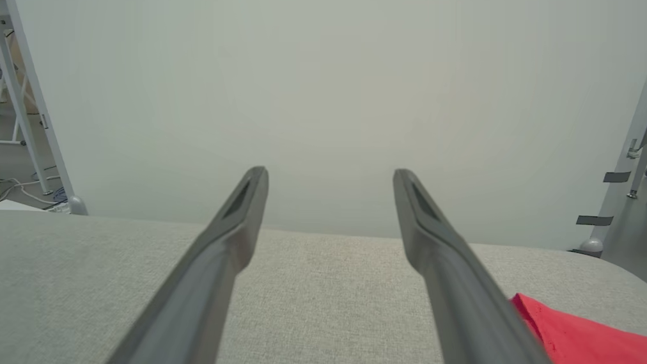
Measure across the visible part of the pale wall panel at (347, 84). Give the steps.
True size ≈ 117.5 cm
Endpoints: (41, 84), (643, 84)
Size in the image = 643 − 41 = 602 px
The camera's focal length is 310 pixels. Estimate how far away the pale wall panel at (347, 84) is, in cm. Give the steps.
Depth = focal length × true size ÷ size in the image = 310 × 117.5 ÷ 602 = 60.5 cm
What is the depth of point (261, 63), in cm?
58.2
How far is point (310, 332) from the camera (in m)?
0.279
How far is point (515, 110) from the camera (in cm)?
53.9
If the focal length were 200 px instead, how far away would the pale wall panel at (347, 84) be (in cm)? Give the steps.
Depth = focal length × true size ÷ size in the image = 200 × 117.5 ÷ 602 = 39.0 cm
